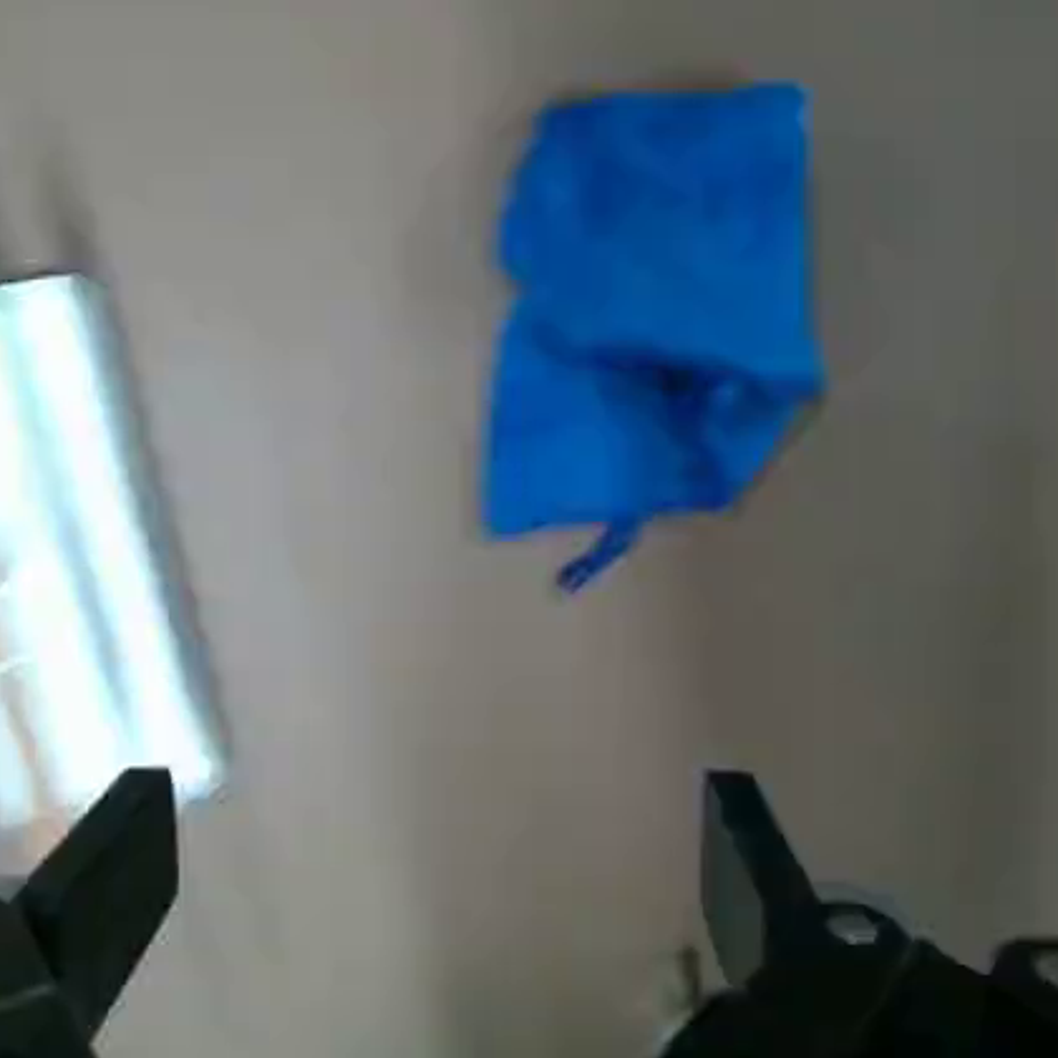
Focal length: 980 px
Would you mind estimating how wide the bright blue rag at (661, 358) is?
The width of the bright blue rag at (661, 358) is 12.5cm.
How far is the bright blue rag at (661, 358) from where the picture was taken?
The bright blue rag at (661, 358) has a depth from the camera of 38.8cm.
